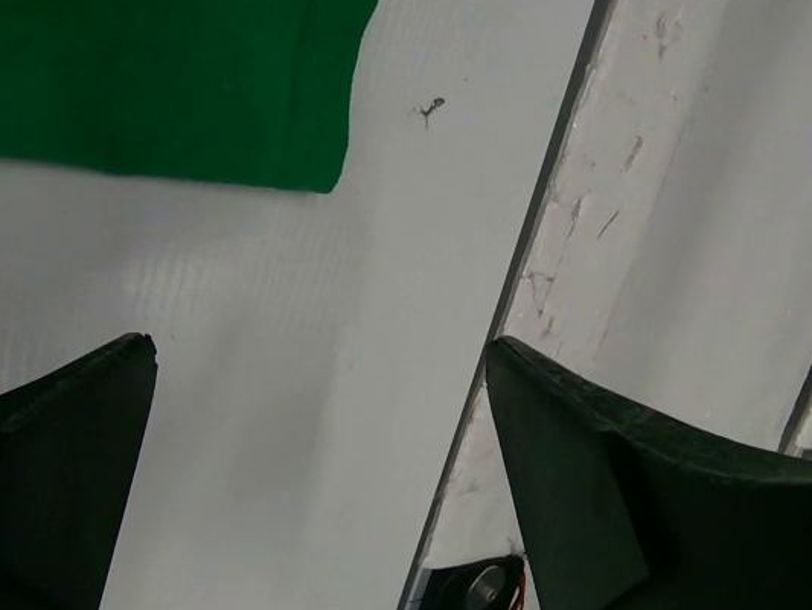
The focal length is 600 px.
<question>How far forward of the tool tip is the green cloth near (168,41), along the tool axis?</question>
<answer>About 0.075 m along the axis.</answer>
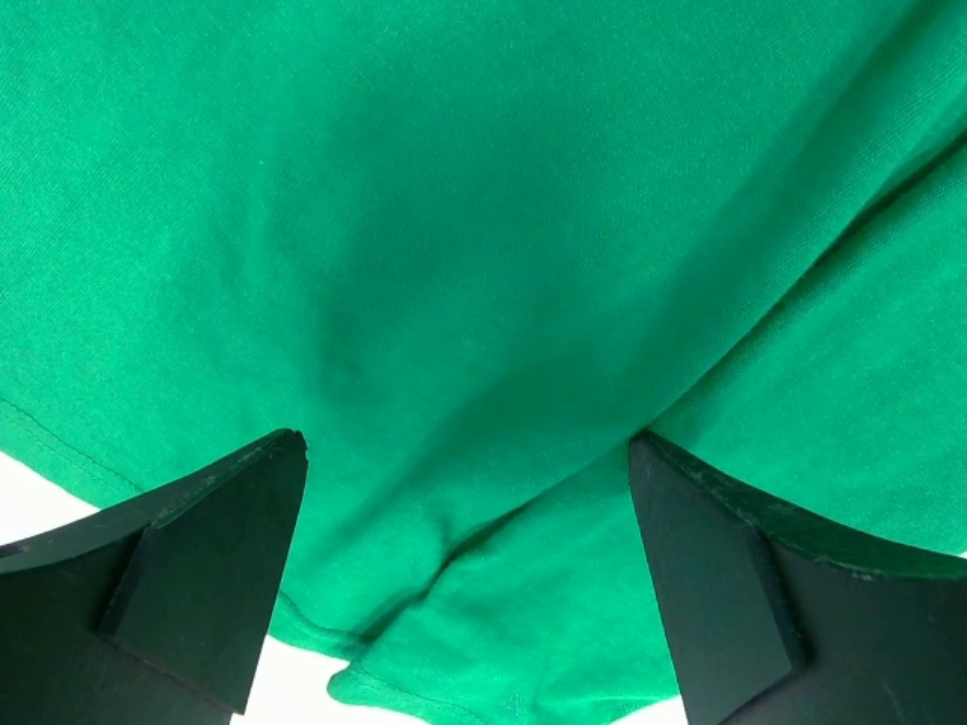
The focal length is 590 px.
<question>How far forward of the tool tip is the green cloth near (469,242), along the tool axis?</question>
<answer>About 0.027 m along the axis.</answer>
